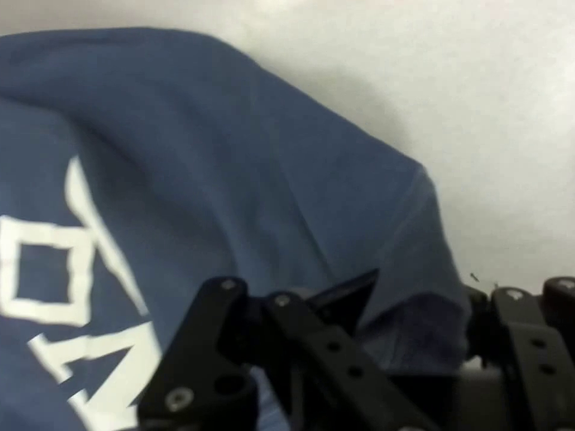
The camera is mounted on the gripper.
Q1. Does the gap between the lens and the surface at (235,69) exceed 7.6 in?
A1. Yes.

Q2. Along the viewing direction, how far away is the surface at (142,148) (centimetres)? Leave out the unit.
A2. 27.4

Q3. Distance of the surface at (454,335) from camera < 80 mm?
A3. No.

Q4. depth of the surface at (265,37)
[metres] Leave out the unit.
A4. 0.248

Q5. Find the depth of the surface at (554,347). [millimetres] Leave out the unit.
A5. 90

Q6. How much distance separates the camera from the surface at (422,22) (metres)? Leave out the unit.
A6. 0.228

